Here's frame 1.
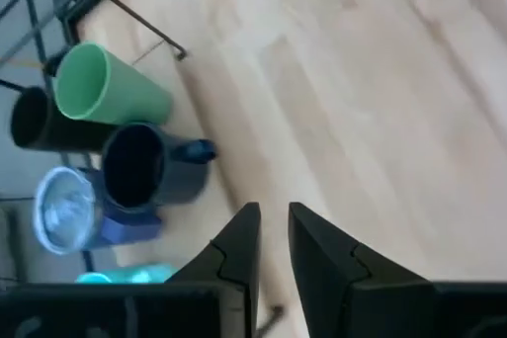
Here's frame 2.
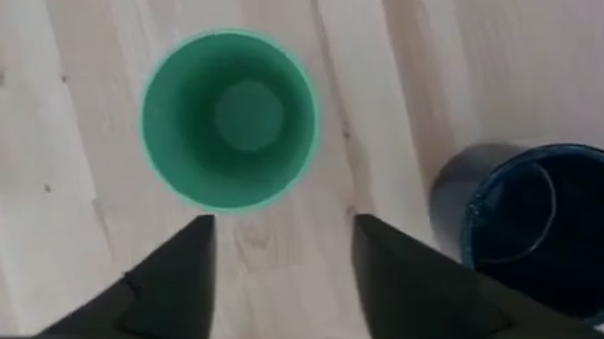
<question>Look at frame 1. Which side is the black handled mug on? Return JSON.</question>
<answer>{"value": "left"}</answer>
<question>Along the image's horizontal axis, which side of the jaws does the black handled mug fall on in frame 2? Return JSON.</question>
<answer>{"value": "right"}</answer>
